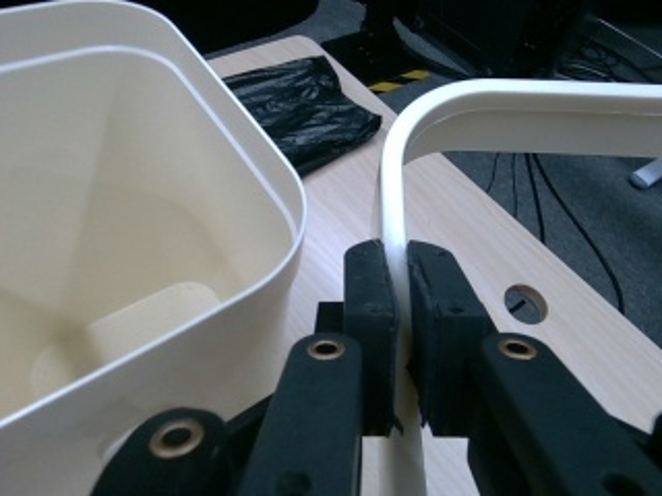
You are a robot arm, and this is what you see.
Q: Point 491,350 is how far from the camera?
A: 0.072 metres
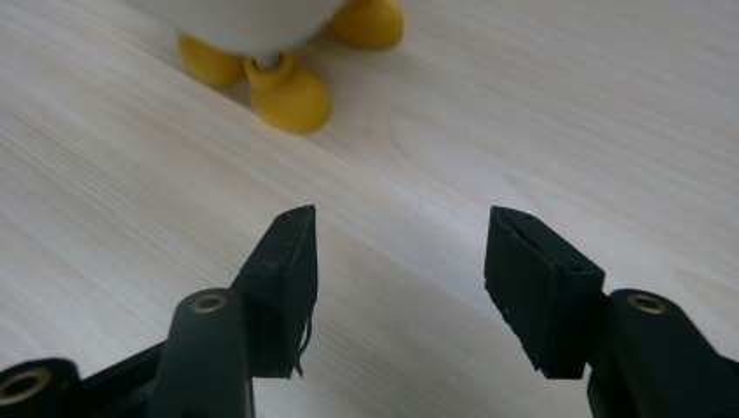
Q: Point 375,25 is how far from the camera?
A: 0.222 metres
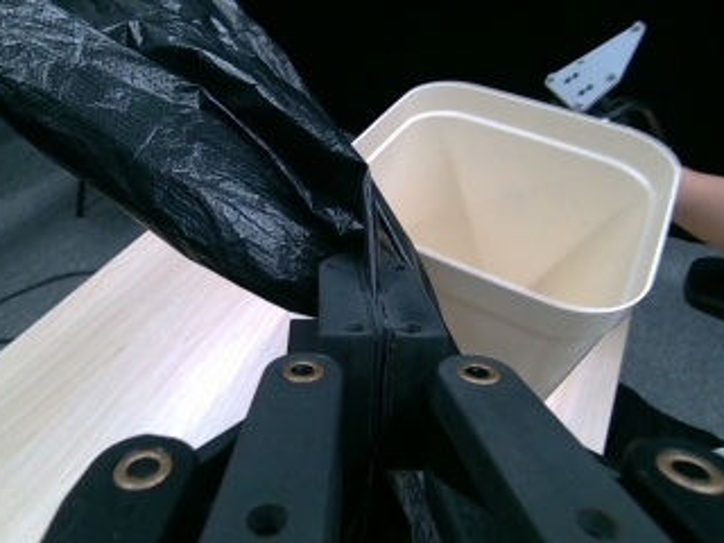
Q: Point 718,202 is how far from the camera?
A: 0.494 metres
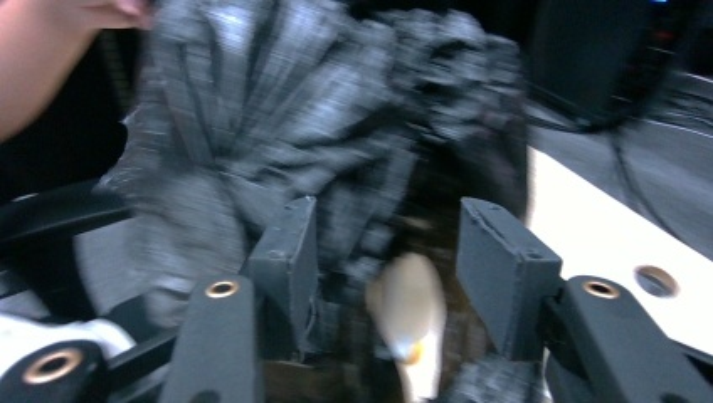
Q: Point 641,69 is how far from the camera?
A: 1.628 metres
